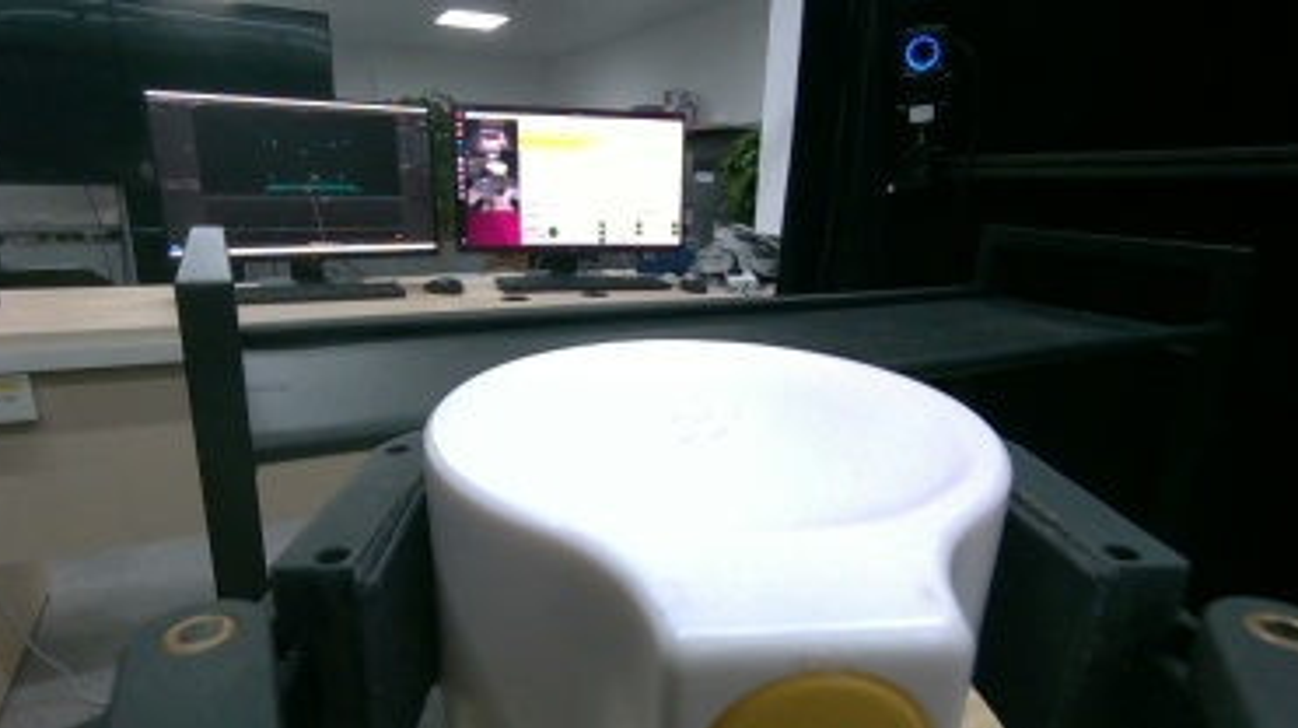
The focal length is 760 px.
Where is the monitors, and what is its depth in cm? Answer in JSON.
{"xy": [414, 173], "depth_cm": 187.1}
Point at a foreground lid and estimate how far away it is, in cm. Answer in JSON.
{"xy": [711, 509], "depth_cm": 6.7}
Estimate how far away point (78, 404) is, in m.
1.25
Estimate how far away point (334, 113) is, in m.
1.74
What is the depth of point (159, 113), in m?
1.56
